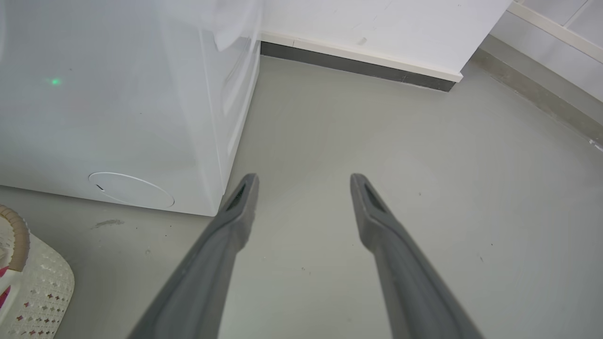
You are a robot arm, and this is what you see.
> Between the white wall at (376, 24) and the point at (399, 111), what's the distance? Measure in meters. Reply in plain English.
About 0.265 meters.
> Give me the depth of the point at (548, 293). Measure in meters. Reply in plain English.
Maybe 0.443 meters.
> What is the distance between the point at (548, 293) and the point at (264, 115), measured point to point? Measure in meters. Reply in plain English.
About 0.742 meters apart.
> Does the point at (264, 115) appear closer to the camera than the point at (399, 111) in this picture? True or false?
True
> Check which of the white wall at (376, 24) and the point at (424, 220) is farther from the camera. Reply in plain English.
The white wall at (376, 24), it's more distant.
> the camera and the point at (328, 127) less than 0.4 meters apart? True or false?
False
